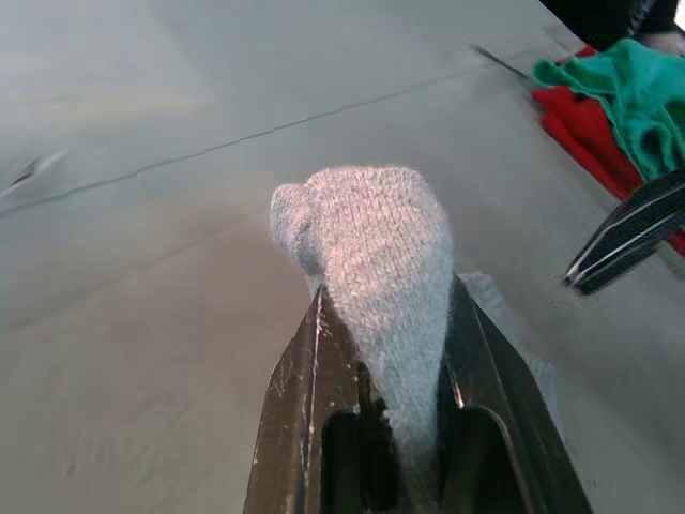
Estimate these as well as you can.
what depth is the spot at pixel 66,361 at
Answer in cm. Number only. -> 12.4
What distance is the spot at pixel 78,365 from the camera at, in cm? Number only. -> 12.5
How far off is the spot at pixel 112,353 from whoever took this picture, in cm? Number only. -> 13.0
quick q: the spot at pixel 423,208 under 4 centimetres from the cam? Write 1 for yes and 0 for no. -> 0
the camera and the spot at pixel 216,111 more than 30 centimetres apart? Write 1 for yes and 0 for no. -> 0
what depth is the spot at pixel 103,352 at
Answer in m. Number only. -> 0.129
